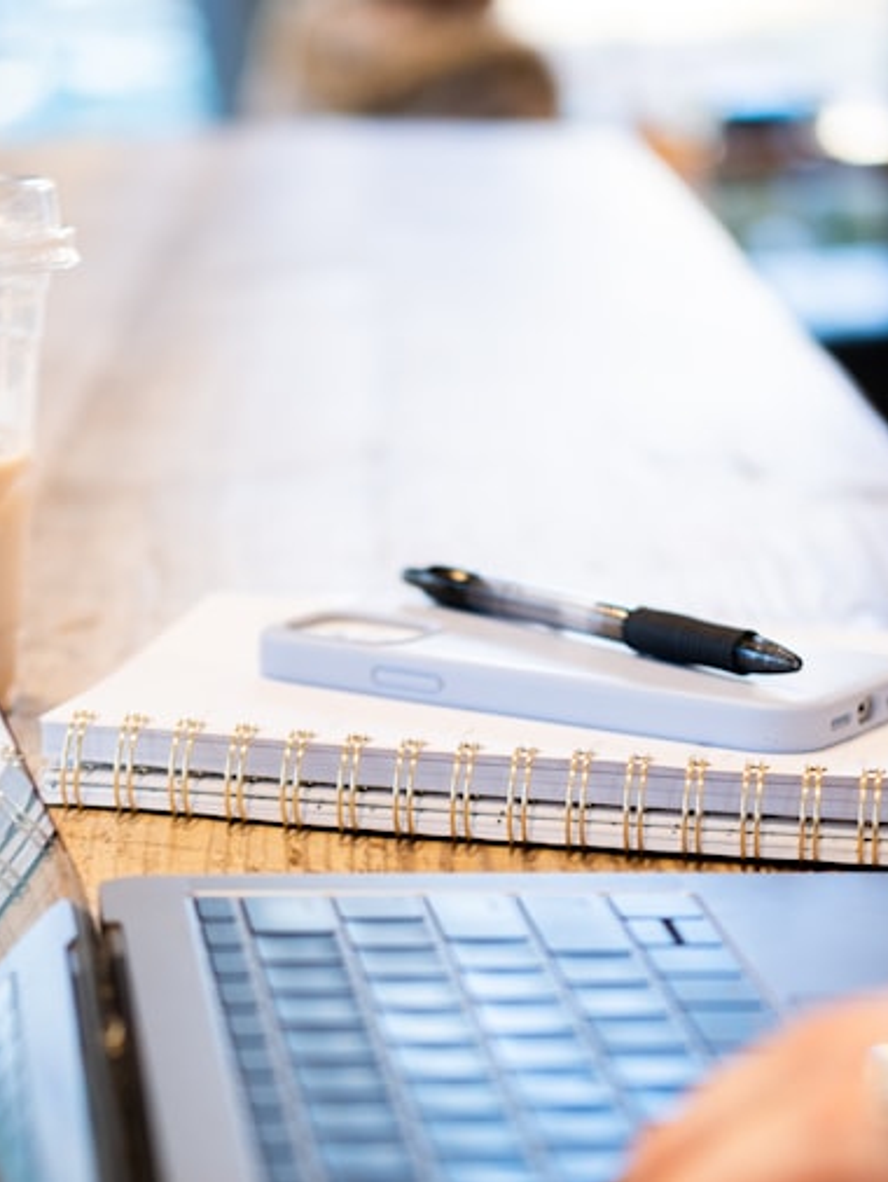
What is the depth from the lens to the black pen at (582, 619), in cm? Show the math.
Edge pixels: (404, 573), (800, 669)
Real size across the view ≈ 12.6 cm
Apparent size = √((800 - 404)² + (669 - 573)²) = 407 px
Focal length ≈ 2530 px
Depth = focal length × real size / apparent size = 2530 × 12.6 / 407 = 78.3 cm
